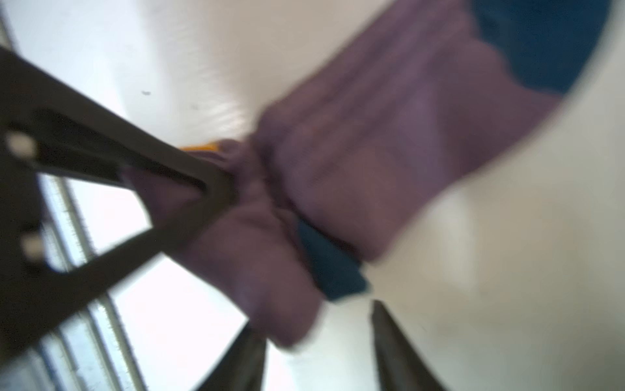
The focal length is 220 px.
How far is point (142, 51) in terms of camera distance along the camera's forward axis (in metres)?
0.121

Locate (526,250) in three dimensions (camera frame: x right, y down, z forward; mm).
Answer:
(104, 28, 109)

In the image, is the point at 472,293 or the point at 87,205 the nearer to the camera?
the point at 472,293

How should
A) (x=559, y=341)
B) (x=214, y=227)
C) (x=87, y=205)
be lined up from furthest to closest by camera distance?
(x=87, y=205) → (x=559, y=341) → (x=214, y=227)

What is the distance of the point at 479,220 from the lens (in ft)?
0.361

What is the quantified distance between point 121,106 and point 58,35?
53 mm

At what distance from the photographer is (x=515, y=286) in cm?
11.2

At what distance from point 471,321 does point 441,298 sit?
0.063 ft

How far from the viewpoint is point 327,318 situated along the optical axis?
0.419 feet

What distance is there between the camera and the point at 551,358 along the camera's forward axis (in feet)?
0.375

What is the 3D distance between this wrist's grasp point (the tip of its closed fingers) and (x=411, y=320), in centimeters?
6.1

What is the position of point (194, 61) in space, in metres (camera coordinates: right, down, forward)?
(-0.067, -0.065, 0.118)

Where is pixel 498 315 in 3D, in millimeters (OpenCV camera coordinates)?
(94, 62, 115)

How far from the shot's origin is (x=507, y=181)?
0.347 feet

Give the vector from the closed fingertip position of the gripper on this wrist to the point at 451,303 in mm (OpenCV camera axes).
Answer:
(72, 7, 23)

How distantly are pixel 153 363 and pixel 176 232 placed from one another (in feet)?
0.450

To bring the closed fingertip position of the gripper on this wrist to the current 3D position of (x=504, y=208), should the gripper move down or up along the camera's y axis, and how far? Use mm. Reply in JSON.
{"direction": "up", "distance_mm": 42}

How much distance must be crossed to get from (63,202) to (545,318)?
288mm

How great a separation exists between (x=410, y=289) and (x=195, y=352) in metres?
0.142

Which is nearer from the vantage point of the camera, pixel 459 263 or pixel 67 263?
pixel 459 263

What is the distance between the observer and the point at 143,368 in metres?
0.151

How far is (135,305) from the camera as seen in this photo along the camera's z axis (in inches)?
5.72

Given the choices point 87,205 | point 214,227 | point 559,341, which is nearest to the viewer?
point 214,227

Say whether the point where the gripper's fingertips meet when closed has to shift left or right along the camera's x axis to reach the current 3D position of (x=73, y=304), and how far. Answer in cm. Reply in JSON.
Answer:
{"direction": "left", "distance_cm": 5.7}

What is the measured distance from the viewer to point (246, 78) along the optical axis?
0.115m

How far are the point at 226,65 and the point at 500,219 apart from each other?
158 millimetres
